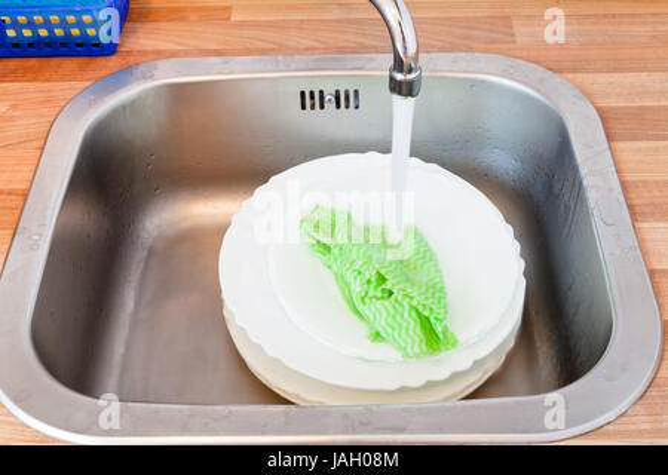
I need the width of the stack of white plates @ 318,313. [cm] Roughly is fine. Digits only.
25
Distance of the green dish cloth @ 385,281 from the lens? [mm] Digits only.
904
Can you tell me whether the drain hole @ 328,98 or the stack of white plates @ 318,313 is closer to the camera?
stack of white plates
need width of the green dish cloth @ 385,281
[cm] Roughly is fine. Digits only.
8
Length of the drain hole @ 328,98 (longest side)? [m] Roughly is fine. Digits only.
0.06
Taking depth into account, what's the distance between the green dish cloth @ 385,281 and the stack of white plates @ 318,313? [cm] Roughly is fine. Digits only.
7
